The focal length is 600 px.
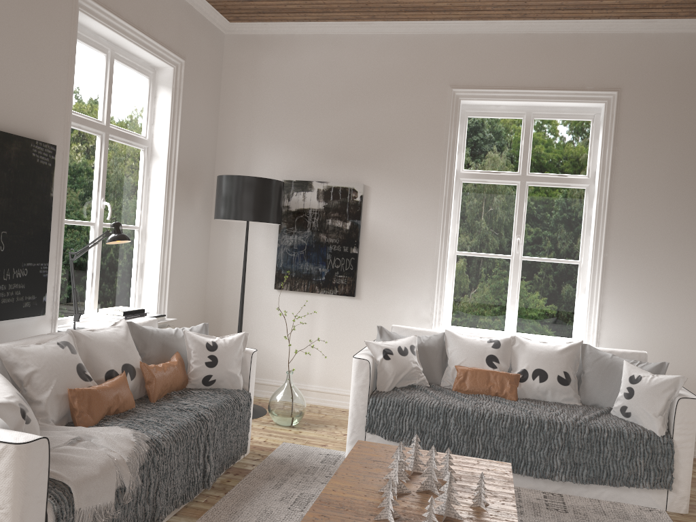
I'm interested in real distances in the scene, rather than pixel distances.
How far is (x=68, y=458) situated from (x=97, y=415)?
0.47 m

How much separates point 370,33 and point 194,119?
1.56 meters

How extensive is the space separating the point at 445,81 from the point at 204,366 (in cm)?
284

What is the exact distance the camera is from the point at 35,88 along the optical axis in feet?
10.1

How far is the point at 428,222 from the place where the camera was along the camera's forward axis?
15.5 feet

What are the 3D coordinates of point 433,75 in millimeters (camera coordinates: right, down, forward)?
(672, -1448, 4714)

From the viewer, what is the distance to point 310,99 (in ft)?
16.2

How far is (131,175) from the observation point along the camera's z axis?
431cm

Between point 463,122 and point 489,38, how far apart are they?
2.14 ft

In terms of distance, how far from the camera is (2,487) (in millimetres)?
1839

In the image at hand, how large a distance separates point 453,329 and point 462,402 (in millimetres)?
1282

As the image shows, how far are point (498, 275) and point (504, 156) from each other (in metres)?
0.95

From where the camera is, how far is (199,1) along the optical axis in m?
4.55

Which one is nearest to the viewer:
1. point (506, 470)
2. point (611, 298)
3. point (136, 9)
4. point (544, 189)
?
point (506, 470)

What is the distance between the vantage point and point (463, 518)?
2.31m

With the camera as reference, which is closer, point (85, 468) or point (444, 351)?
point (85, 468)

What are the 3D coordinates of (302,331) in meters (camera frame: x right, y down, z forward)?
(-0.38, 0.58, 4.97)

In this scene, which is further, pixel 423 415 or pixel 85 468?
pixel 423 415

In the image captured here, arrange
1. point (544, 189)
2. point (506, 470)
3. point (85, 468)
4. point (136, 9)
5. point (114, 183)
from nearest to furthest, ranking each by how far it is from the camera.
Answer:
1. point (85, 468)
2. point (506, 470)
3. point (136, 9)
4. point (114, 183)
5. point (544, 189)

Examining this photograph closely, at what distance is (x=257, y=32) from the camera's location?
16.5ft

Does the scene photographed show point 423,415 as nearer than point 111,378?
No

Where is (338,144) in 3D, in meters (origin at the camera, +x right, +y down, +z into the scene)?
(-0.07, -0.95, 4.89)

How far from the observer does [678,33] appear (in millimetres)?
4321
